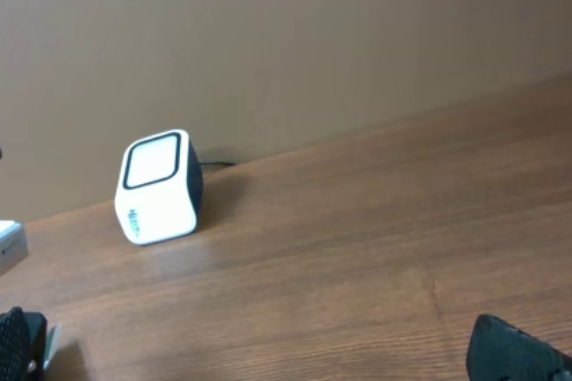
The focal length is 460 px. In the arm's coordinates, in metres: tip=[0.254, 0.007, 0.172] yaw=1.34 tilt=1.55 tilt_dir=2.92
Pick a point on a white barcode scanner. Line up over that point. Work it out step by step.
White barcode scanner: at (160, 177)
Going straight down, the gripper lands: below the image
Gap right in the image ≈ -0.148 m
Gap up in the image ≈ 0.390 m
Image right, in the arm's axes = (cos(yaw), sin(yaw)) = (cos(1.34), sin(1.34)) = (0.229, 0.973)
Image up, in the arm's axes = (-sin(yaw), cos(yaw)) = (-0.973, 0.229)
Move = gap right * image right + gap up * image up = -0.148 * (0.229, 0.973) + 0.390 * (-0.973, 0.229) = (-0.413, -0.055) m
Target = tip + move = (0.254, 0.007) + (-0.413, -0.055) = (-0.159, -0.048) m
Distance to move = sqrt((-0.413)^2 + (-0.055)^2) = 0.417 m
Lined up before moving (within 0.02 m)? 0.417 >= 0.02, so no
